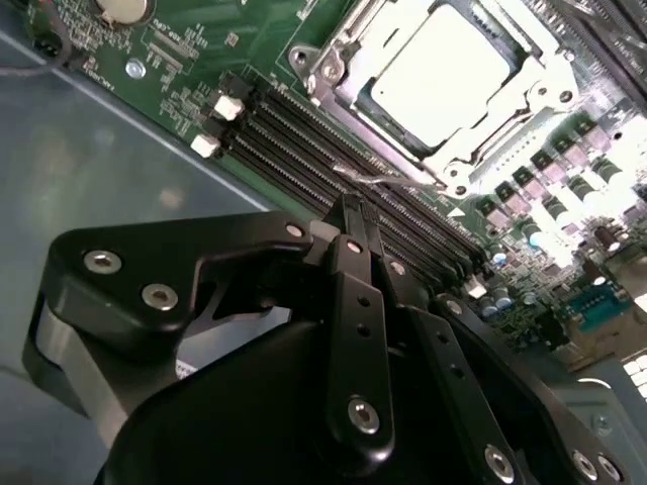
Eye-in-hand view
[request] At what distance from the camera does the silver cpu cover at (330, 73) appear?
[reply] Depth: 6.2 inches.
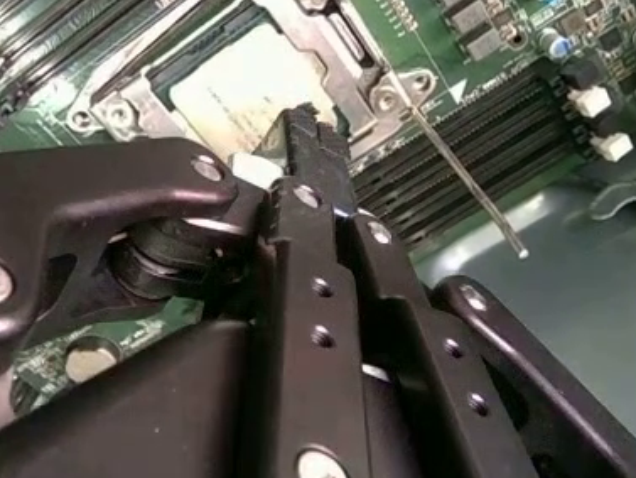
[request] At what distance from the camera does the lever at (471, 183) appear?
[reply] Depth: 9.1 inches.
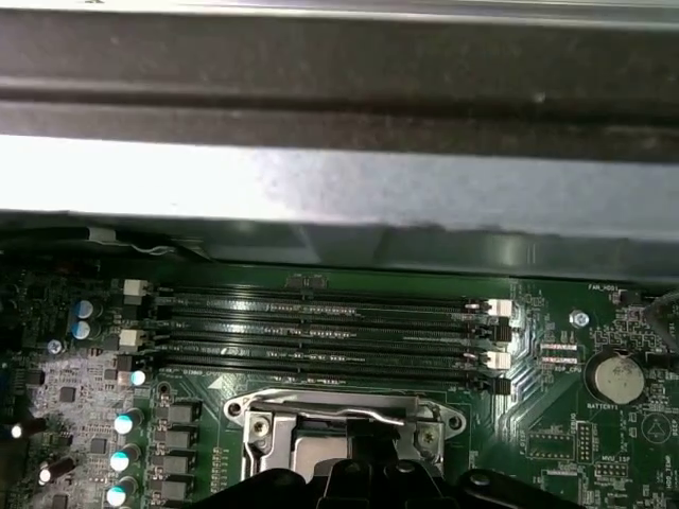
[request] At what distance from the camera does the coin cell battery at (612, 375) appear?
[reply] Depth: 6.8 inches.
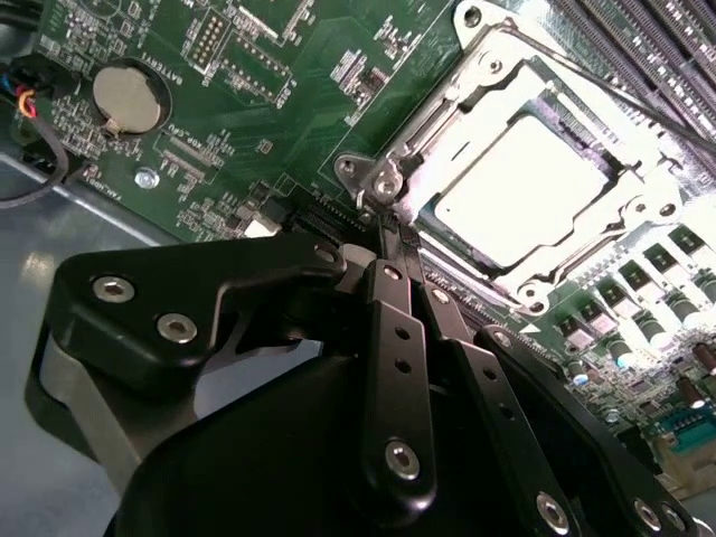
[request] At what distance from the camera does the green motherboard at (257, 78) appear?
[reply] Depth: 5.2 inches.
